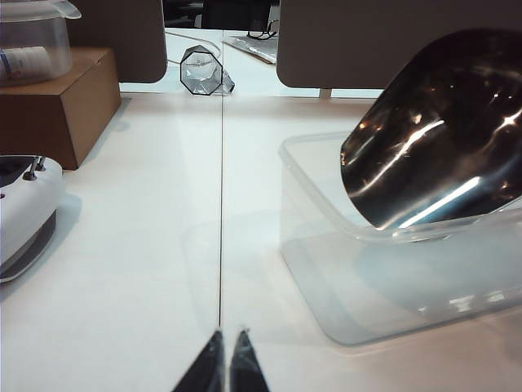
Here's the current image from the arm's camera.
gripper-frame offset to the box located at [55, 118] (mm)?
230 to the left, then 45 down, then 337 forward
